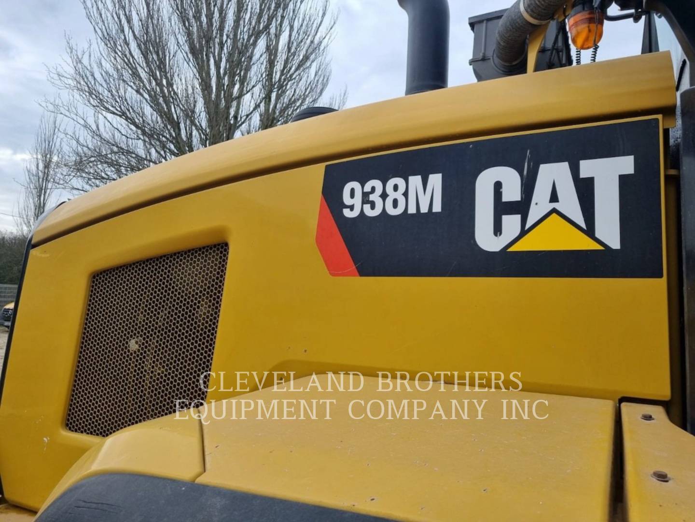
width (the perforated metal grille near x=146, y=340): 0.45 m
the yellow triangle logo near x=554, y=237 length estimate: 0.23 m
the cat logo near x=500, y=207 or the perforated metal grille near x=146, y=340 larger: the cat logo
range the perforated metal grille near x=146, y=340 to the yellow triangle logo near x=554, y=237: 1.30 m
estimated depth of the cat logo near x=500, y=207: 1.79 m
